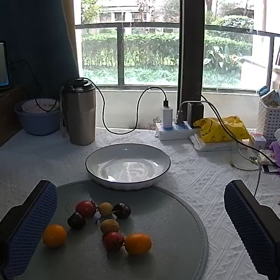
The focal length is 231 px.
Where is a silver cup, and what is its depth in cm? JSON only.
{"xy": [79, 112], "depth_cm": 57.2}
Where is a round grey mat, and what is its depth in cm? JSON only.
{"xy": [166, 247], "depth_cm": 29.1}
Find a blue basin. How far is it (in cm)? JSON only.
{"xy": [37, 118], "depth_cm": 60.0}
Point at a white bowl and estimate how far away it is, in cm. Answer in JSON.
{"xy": [128, 166], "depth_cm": 50.2}
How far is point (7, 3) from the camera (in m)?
0.60
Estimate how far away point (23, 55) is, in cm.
69.0
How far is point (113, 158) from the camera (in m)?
0.53
